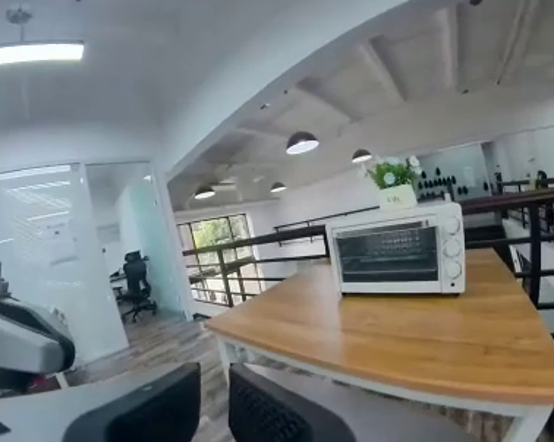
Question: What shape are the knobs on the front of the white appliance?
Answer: Round

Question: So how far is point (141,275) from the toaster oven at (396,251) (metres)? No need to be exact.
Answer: The Euclidean distance from point (141,275) to the toaster oven at (396,251) measures 4.1 meters.

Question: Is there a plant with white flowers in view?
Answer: Yes, there is a plant with white flowers.

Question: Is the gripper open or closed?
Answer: Slightly open

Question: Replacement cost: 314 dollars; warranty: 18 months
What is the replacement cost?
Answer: The replacement cost is 314 dollars.

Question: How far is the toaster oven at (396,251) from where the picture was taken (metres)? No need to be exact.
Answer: Relative to the camera, the toaster oven at (396,251) sits at a depth of 0.8 meters.

